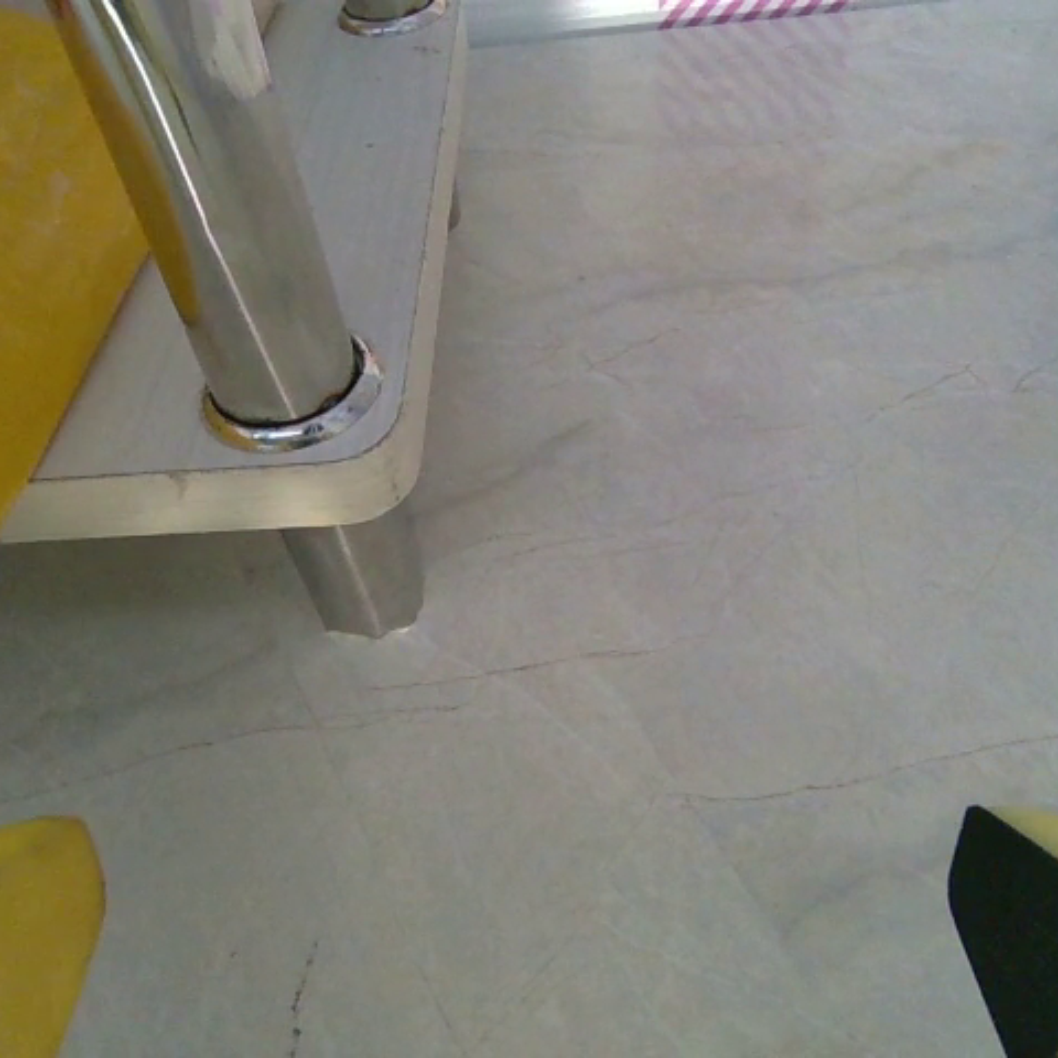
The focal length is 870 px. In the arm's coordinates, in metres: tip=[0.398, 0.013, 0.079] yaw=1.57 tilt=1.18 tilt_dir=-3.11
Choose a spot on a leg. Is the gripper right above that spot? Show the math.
Leg: at (362, 574)
Where the gripper would land: (557, 1006)
Gap right in the image ~ -0.036 m
Gap up in the image ~ 0.075 m
Image right, in the arm's axes = (cos(yaw), sin(yaw)) = (cos(1.57), sin(1.57)) = (0.001, 1.000)
Image up, in the arm's axes = (-sin(yaw), cos(yaw)) = (-1.000, 0.001)
Move = gap right * image right + gap up * image up = -0.036 * (0.001, 1.000) + 0.075 * (-1.000, 0.001) = (-0.075, -0.036) m
New position = tip + move = (0.398, 0.013) + (-0.075, -0.036) = (0.323, -0.023) m
Length of the move = sqrt((-0.075)**2 + (-0.036)**2) = 0.083 m
Lined up (within 0.02 m)? 0.083 >= 0.02, so no
